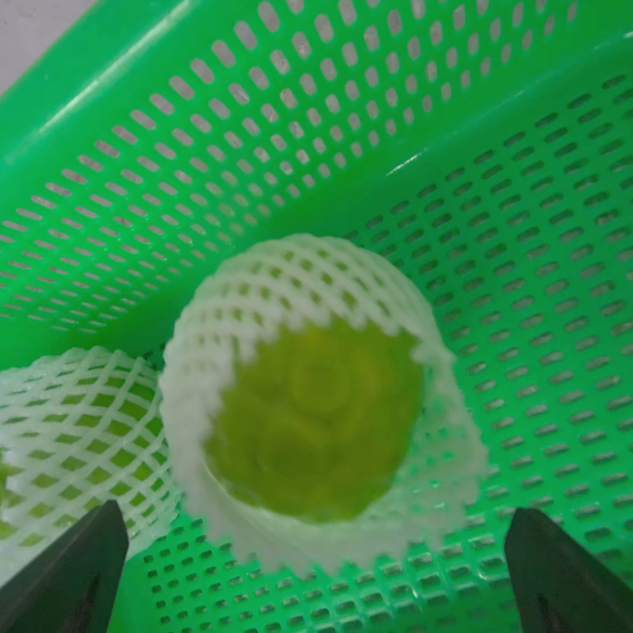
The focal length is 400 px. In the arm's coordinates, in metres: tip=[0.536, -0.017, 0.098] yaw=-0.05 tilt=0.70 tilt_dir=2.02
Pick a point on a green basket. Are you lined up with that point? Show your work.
Green basket: at (591, 114)
Going straight down, the gripper lands at: (384, 454)
Error right in the picture ≈ 0.077 m
Error up in the picture ≈ 0.116 m
Picture right, in the arm's axes = (cos(yaw), sin(yaw)) = (cos(-0.05), sin(-0.05)) = (0.999, -0.050)
Picture up, in the arm's axes = (-sin(yaw), cos(yaw)) = (0.050, 0.999)
Move = error right × picture right + error up × picture up = 0.077 × (0.999, -0.050) + 0.116 × (0.050, 0.999) = (0.083, 0.112) m
New position = tip + move = (0.536, -0.017) + (0.083, 0.112) = (0.619, 0.095) m
Length of the move = √(0.083² + 0.112²) = 0.139 m
Lined up (within 0.02 m)? 0.139 ≥ 0.02, so no
